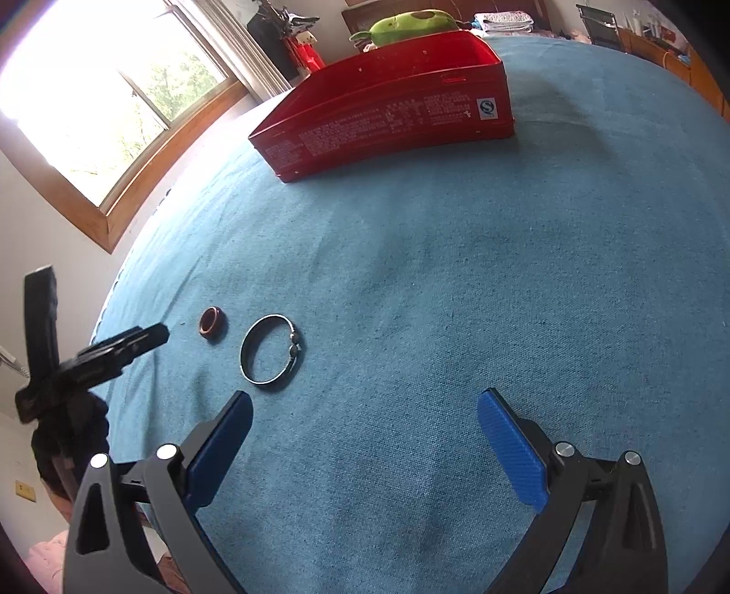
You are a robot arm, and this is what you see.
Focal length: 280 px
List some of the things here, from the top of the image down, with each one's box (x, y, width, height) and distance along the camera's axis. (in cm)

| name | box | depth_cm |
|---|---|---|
| red box | [249, 31, 265, 151] | 15.1 |
| brown ring | [198, 307, 26, 33] | 21.7 |
| silver metal bracelet | [240, 314, 61, 73] | 18.7 |

